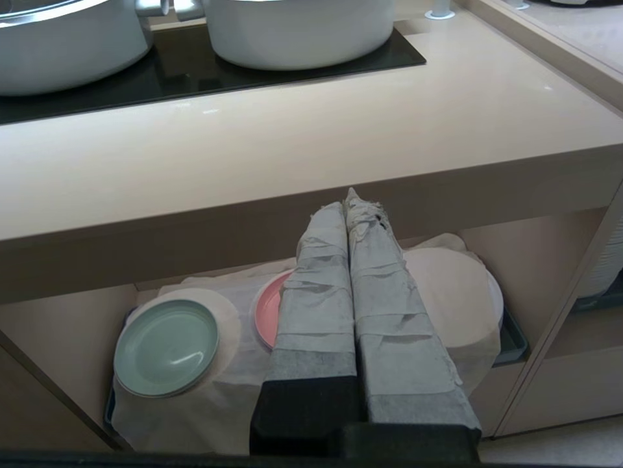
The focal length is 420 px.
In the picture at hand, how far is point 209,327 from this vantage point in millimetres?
782

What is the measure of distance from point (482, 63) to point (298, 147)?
337 mm

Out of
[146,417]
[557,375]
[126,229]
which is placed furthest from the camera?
[557,375]

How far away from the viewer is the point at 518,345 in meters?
0.772

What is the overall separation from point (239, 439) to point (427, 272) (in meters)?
0.492

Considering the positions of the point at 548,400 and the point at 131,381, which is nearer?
the point at 131,381

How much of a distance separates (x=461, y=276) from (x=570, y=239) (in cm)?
26.1

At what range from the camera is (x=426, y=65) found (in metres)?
0.626

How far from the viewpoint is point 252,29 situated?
598mm

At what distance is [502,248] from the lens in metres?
0.816

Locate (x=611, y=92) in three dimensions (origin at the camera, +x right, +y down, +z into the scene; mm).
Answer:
(362, -170, 498)

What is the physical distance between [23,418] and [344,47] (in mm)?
739

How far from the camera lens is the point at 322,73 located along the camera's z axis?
25.05 inches

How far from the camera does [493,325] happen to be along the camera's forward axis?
76.0 cm

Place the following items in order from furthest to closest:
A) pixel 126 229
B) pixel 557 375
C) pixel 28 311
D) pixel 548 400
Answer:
pixel 548 400
pixel 557 375
pixel 28 311
pixel 126 229

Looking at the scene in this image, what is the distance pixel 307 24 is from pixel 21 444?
0.788 meters

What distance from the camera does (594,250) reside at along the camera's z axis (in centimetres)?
59.1

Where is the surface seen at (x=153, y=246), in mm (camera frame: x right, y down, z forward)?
(-167, 13, 438)

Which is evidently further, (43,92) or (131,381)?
(131,381)

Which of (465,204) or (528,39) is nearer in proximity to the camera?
(465,204)

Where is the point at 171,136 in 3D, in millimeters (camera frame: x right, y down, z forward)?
(-180, -124, 529)

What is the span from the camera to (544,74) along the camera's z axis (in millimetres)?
574

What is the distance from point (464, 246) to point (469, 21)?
1.532 ft
